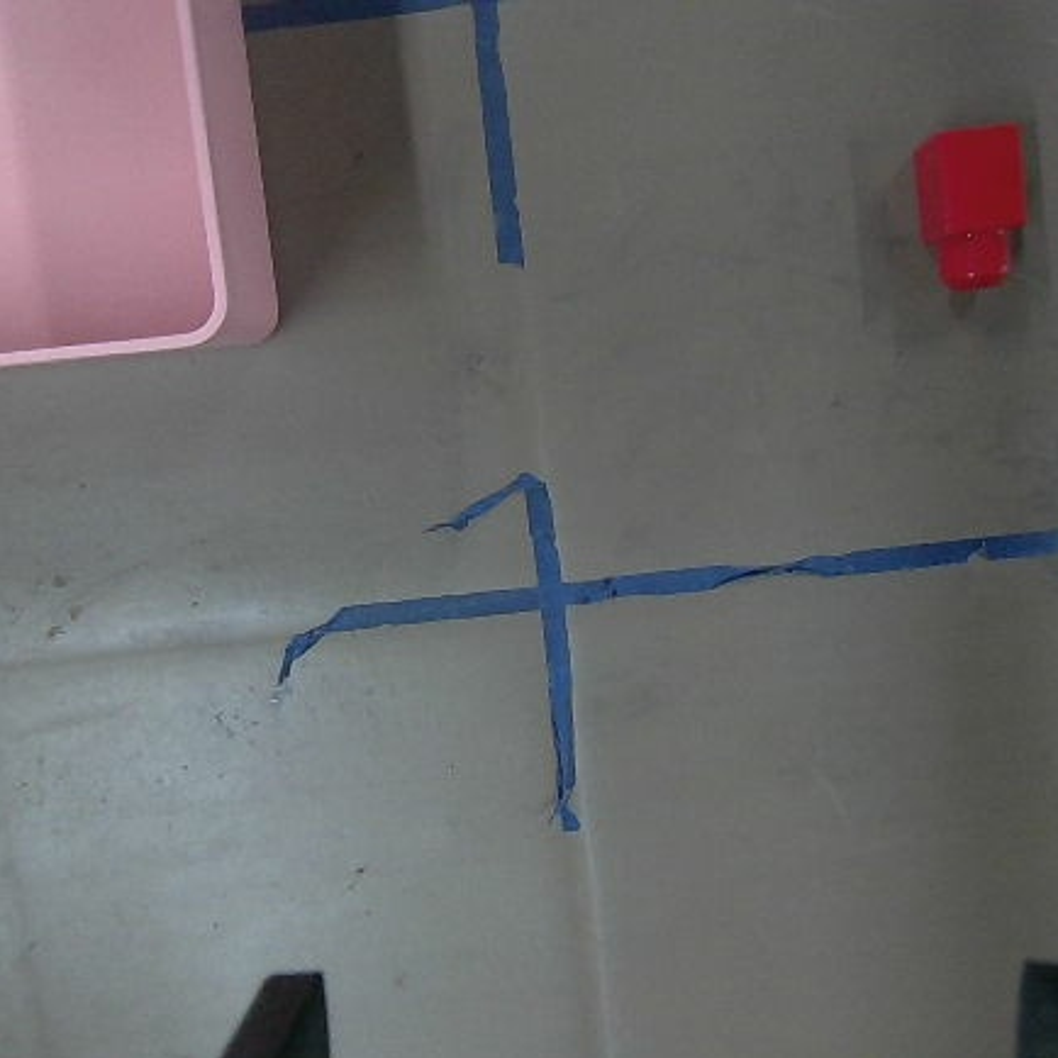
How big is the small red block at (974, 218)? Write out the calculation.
True span ≈ 5.7 cm
Opposite edges: (965, 131), (982, 288)
Span in pixels = √((982 − 965)² + (288 − 131)²) = 158 px
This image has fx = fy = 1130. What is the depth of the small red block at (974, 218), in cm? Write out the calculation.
Depth = focal length × true span ÷ span in pixels = 1130 × 5.7 ÷ 158 = 40.8 cm
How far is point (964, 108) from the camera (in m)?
0.445
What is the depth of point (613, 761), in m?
0.481
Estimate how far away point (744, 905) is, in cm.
49.0
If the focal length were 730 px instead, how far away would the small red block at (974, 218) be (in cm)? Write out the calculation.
Depth = focal length × true span ÷ span in pixels = 730 × 5.7 ÷ 158 = 26.3 cm
